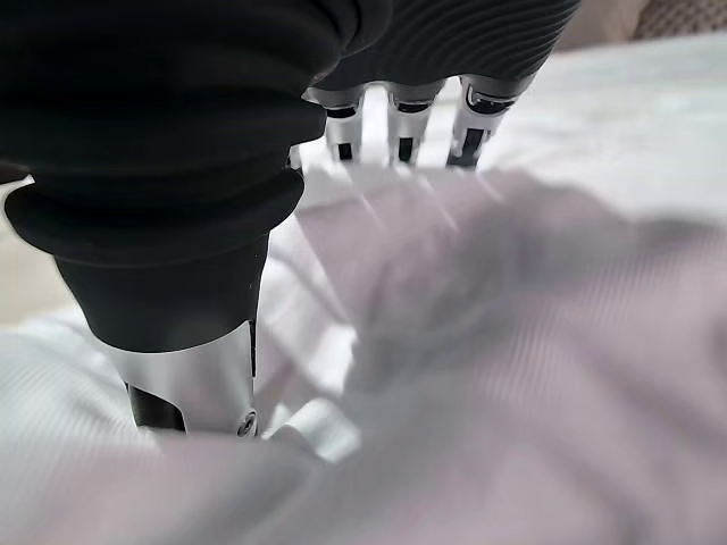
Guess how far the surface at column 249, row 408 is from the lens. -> About 2.9 inches.
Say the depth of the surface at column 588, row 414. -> About 3.5 inches.
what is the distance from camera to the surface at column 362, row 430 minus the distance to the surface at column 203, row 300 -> About 1.6 inches.
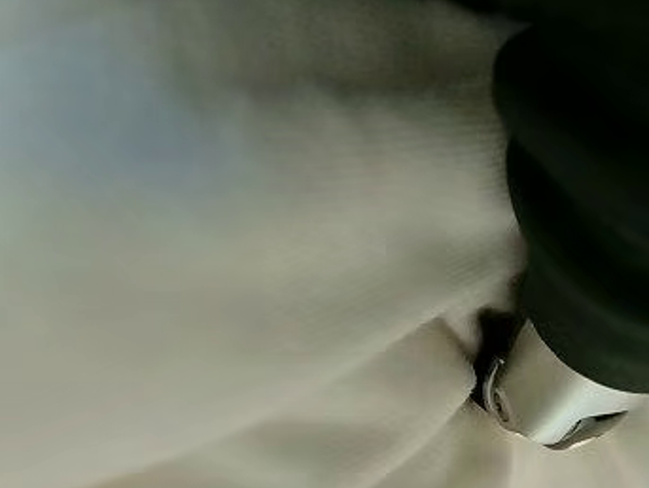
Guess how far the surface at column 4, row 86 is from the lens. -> About 3.0 inches.
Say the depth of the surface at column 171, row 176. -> About 3.1 inches.
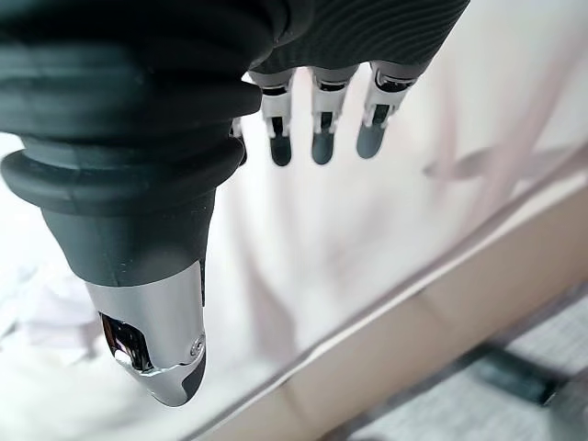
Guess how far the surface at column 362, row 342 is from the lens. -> About 13.6 inches.
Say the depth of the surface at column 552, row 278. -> About 11.9 inches.
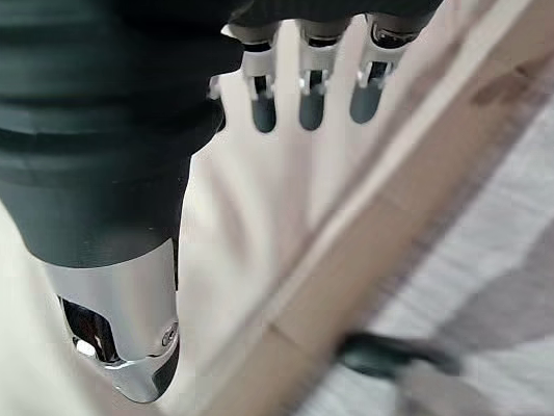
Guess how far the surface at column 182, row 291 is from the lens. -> About 11.3 inches.
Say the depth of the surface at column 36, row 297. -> About 10.3 inches.
